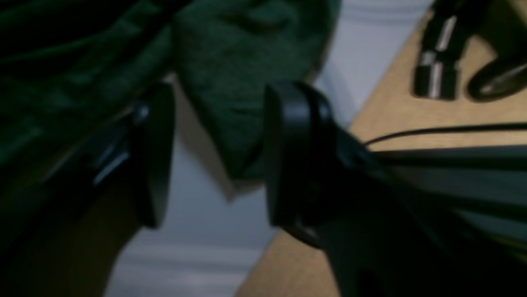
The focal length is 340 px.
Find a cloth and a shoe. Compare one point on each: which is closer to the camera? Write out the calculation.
Cloth: pixel (36, 10), depth ≈ 21.5 cm
Shoe: pixel (507, 76), depth ≈ 93.3 cm
Compare the depths: 21.5 < 93.3
Answer: cloth
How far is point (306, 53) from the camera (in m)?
0.228
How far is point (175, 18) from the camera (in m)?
0.221
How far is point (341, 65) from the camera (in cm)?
23.2
